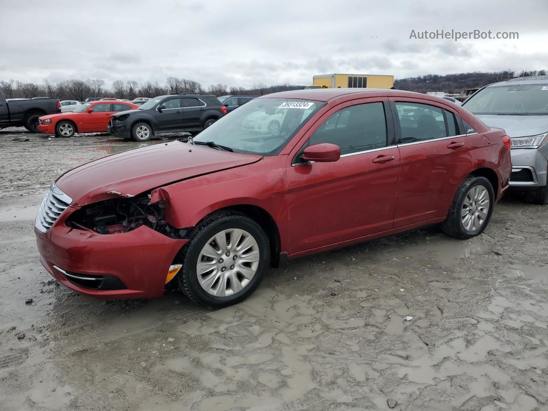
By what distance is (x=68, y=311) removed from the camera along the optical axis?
11.7 feet

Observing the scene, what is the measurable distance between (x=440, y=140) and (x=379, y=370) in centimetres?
272

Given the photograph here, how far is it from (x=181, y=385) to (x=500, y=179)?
167 inches

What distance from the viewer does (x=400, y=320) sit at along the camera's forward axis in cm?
343

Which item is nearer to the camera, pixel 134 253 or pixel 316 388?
pixel 316 388

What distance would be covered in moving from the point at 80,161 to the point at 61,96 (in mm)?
62341

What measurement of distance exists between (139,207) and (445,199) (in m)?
3.14

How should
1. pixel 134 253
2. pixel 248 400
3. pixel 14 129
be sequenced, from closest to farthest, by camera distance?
1. pixel 248 400
2. pixel 134 253
3. pixel 14 129

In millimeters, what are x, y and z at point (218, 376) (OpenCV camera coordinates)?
(-339, 1040, 2787)

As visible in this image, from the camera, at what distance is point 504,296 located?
12.5ft

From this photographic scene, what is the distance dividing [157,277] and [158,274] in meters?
0.02

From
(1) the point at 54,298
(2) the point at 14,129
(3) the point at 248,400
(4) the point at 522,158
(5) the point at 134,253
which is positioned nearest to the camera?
(3) the point at 248,400

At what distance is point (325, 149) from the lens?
3.68 metres

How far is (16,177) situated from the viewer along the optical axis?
884cm

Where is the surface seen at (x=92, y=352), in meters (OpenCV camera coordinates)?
(-1.20, 0.97, 3.04)

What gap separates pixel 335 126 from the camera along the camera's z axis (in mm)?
4082

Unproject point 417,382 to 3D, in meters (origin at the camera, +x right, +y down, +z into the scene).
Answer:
(0.85, 1.05, 2.72)

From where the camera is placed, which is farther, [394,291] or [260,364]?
[394,291]

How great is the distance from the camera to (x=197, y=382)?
2.74 m

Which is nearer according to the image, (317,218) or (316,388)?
(316,388)

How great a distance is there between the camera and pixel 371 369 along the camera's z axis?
2.84 meters

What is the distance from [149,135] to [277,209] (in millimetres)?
12984

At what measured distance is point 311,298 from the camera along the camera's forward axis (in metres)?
3.80
